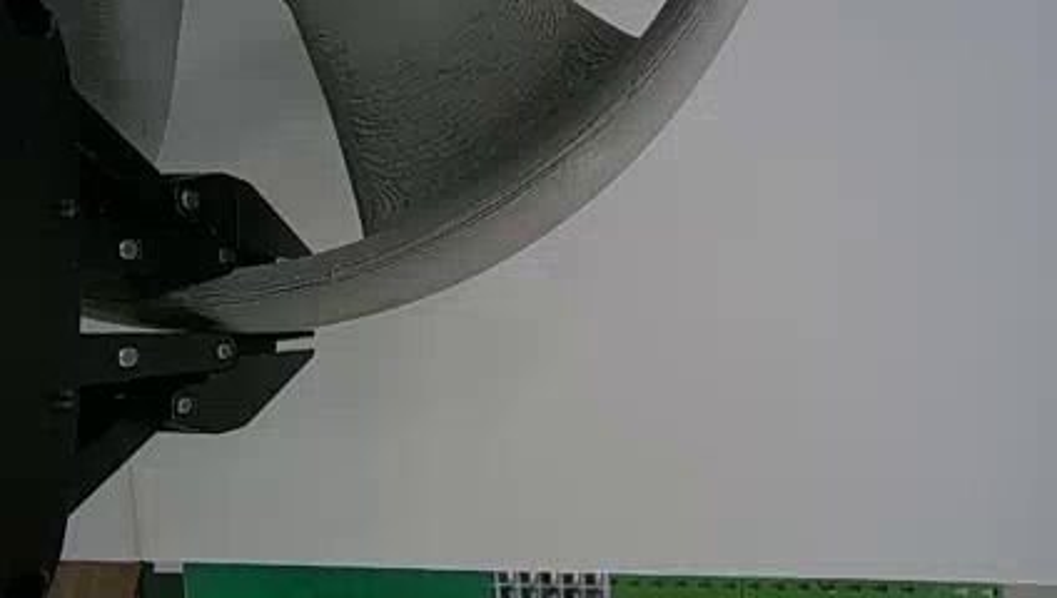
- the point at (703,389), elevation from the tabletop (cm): 0.0
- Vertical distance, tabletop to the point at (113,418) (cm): 19.0
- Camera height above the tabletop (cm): 27.6
